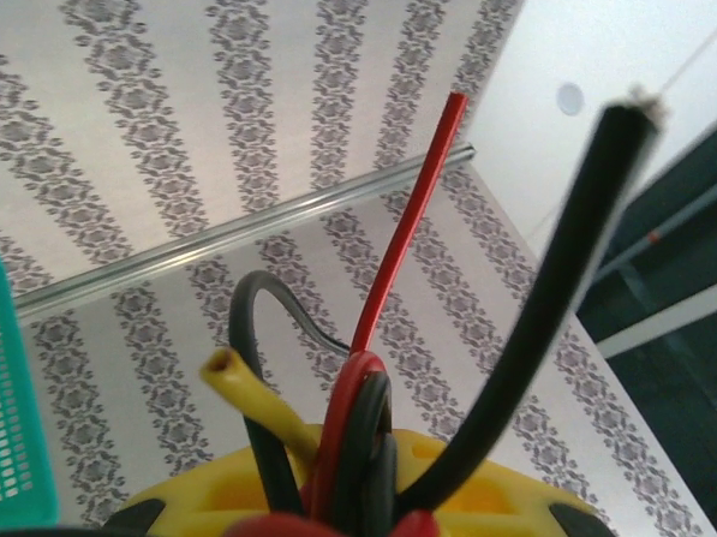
### Which lies at a shorter distance from the camera: the point at (81, 101) or the point at (252, 243)?
the point at (81, 101)

### Which lies at a shorter distance from the camera: the point at (477, 65) or the point at (515, 393)?
the point at (515, 393)

### Which lies at a shorter distance from the camera: the point at (485, 123) or the point at (297, 31)?
the point at (297, 31)

